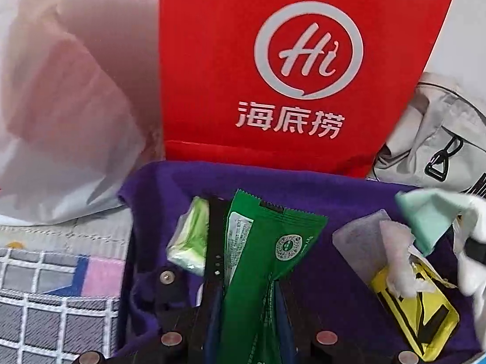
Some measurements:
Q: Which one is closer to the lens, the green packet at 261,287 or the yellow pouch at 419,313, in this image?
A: green packet
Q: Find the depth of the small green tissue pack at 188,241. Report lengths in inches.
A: 7.9
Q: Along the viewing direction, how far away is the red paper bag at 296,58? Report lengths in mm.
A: 177
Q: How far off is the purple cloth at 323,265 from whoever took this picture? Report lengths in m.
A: 0.244
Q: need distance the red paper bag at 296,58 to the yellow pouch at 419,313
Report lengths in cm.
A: 24.9
